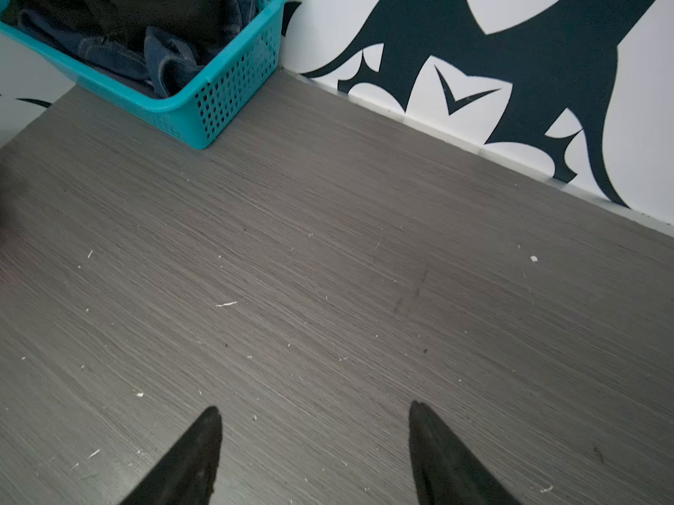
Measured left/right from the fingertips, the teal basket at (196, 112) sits 14.1 cm to the left.
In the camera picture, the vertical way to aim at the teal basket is up.
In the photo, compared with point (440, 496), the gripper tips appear higher.
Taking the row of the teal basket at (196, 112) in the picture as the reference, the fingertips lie below it.
